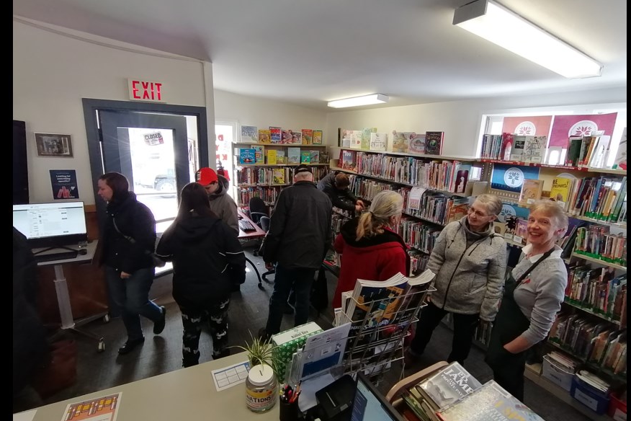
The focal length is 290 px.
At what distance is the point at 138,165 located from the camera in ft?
10.0

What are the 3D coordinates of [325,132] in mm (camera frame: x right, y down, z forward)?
(226, -1757, 6438)

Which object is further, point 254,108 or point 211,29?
point 254,108

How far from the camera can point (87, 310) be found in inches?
114

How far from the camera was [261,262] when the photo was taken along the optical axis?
4.37 meters

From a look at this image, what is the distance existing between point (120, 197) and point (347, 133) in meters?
3.34

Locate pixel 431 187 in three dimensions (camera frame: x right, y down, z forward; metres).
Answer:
(1.30, -0.25, 3.18)

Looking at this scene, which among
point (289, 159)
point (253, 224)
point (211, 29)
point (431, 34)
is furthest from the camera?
point (289, 159)

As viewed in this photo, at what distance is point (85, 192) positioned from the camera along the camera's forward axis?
2699 millimetres

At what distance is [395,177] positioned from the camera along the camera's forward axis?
12.1 feet

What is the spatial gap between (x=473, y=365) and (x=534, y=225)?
5.16 ft

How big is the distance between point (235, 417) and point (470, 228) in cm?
178

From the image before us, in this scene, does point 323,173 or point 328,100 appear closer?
point 328,100

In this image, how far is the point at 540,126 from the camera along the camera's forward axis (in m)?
3.06

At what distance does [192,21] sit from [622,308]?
355cm

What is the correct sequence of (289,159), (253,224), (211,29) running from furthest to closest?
1. (289,159)
2. (253,224)
3. (211,29)

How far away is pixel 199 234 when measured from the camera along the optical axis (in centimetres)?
184

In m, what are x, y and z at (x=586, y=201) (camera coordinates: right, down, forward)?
(1.95, -0.06, 2.02)

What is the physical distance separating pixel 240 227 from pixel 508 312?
277cm

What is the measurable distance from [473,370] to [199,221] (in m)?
2.54

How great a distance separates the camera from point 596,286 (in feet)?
6.62

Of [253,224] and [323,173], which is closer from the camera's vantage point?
[253,224]

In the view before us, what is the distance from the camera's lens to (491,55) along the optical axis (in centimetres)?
197
